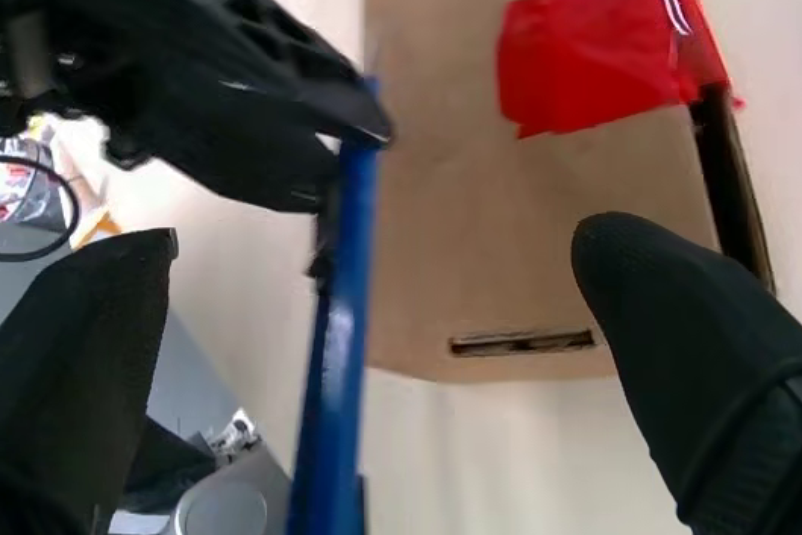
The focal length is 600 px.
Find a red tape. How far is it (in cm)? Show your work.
Position in the image: (599, 47)
Opposite edges: (496, 62), (702, 9)
Size in pixels = √((702 − 496)² + (62 − 9)²) = 213 px
Actual size ≈ 5.0 cm
Distance from the camera = focal length × actual size / size in pixels = 600 × 5.0 / 213 = 14.1 cm
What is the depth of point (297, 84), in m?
0.109
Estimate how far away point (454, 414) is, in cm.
19.9
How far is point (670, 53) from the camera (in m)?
0.135
